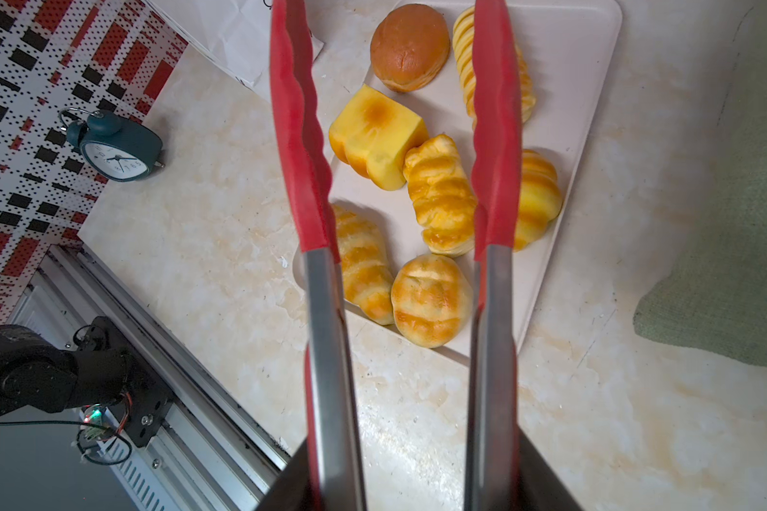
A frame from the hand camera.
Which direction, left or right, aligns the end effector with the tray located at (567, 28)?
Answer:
Hmm, right.
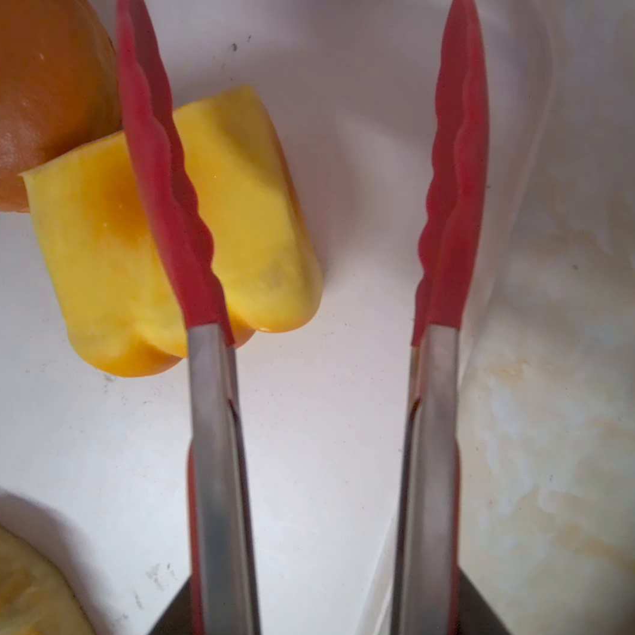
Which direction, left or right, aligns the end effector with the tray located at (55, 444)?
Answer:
Hmm, left.
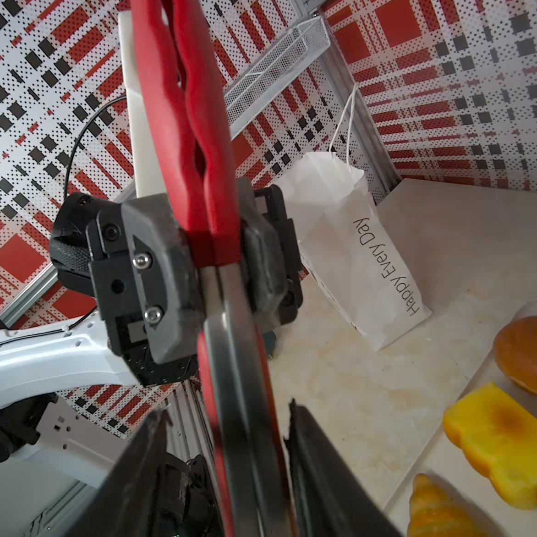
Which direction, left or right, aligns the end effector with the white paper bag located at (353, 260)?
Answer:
Hmm, right.
